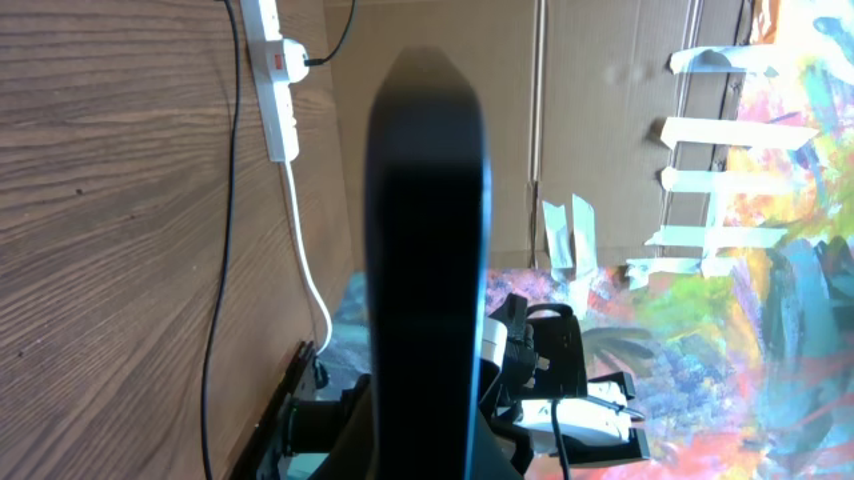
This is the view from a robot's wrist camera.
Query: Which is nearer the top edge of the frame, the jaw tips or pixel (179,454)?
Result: The jaw tips.
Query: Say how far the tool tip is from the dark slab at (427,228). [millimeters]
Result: 58 millimeters.
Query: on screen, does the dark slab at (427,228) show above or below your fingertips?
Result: Above.
